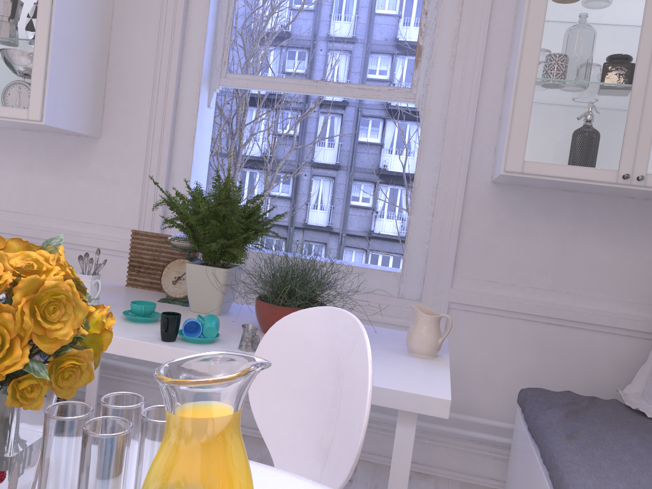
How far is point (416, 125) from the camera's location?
18.5ft

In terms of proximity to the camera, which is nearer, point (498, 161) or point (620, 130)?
point (620, 130)

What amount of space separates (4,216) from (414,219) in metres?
2.00

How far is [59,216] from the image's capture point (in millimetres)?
2733

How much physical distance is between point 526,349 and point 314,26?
1.70 metres

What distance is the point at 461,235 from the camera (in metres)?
2.35

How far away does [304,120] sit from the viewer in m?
5.88

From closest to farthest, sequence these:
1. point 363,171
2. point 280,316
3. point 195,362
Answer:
point 195,362 < point 280,316 < point 363,171

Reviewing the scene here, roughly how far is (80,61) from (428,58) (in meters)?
1.52

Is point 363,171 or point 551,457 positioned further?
point 363,171

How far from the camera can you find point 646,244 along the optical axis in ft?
7.26

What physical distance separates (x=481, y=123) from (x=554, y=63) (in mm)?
465

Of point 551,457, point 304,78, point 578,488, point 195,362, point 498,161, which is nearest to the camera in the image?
point 195,362

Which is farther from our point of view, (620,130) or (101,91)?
(101,91)

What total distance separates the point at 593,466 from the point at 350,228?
447 centimetres

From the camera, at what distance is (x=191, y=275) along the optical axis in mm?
1971

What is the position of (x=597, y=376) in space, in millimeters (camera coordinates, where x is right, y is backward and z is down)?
(1089, -2269, 531)

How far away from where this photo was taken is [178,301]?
6.91 feet

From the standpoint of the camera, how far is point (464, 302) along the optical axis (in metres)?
2.34

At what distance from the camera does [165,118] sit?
2.60m

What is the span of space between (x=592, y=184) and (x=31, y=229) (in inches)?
97.4

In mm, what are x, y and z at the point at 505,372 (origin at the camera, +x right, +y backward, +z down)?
(742, -2342, 532)

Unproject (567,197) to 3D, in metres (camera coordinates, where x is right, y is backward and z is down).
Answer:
(0.97, -2.26, -0.19)
